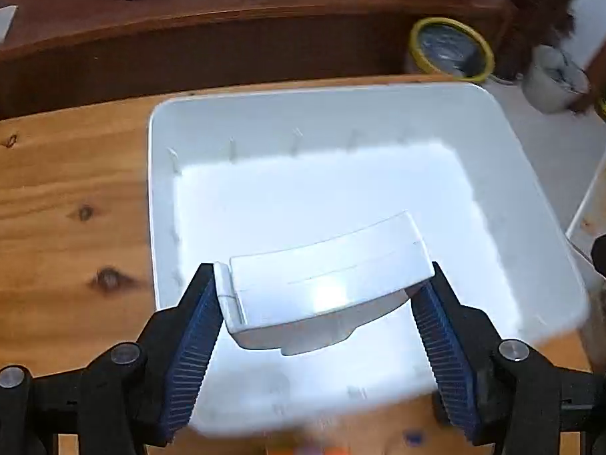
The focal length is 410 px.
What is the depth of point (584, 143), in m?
1.35
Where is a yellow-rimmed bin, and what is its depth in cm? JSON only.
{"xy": [452, 48], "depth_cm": 108.4}
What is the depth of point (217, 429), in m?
0.19
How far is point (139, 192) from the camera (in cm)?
33.7
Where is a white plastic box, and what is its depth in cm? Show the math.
Pixel: (328, 288)
Opposite edges: (223, 317), (431, 262)
Apparent size = √((431 - 223)² + (317 - 262)²) = 215 px
Actual size ≈ 5.4 cm
Depth = focal length × actual size / apparent size = 410 × 5.4 / 215 = 10.3 cm
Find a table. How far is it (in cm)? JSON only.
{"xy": [35, 228], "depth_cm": 29.8}
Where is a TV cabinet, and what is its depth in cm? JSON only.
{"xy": [195, 28], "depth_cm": 91.3}
